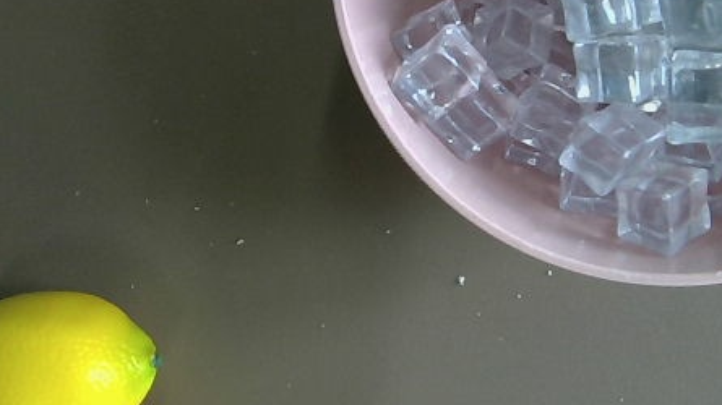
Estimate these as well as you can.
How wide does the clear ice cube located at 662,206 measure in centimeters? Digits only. 2.9
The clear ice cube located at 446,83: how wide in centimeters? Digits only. 2.9
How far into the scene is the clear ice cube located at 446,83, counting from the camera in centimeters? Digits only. 25.2
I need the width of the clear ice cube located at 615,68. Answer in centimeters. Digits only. 2.6
